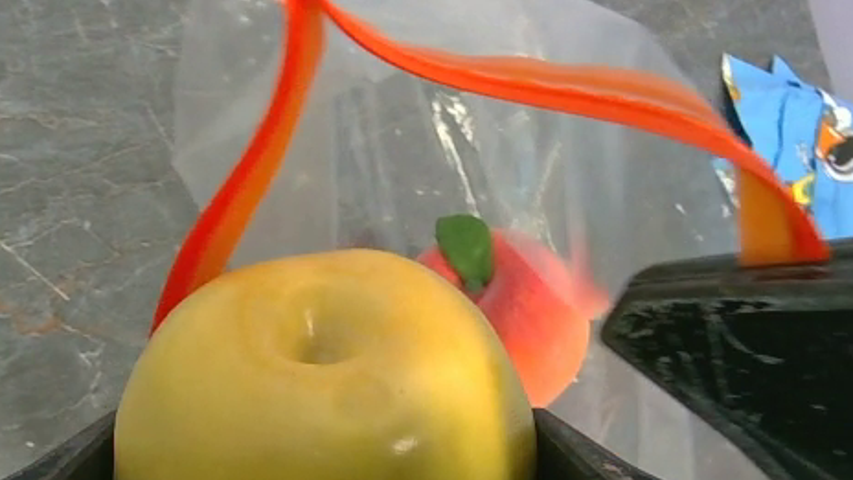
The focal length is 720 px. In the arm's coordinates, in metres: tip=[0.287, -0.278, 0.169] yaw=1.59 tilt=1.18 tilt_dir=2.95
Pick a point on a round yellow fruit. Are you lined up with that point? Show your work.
Round yellow fruit: pixel (326, 445)
Going straight down, the gripper lands at: (329, 426)
Offset right in the image ≈ -0.022 m
Offset up in the image ≈ -0.009 m
Image right, in the arm's axes = (cos(yaw), sin(yaw)) = (cos(1.59), sin(1.59)) = (-0.019, 1.000)
Image up, in the arm's axes = (-sin(yaw), cos(yaw)) = (-1.000, -0.019)
Move = offset right * image right + offset up * image up = -0.022 * (-0.019, 1.000) + (-0.009) * (-1.000, -0.019) = (0.009, -0.022) m
New position = tip + move = (0.287, -0.278) + (0.009, -0.022) = (0.296, -0.300) m
Distance to move = sqrt(0.009^2 + (-0.022)^2) = 0.024 m
Lined up (within 0.02 m)? 0.024 >= 0.02, so no
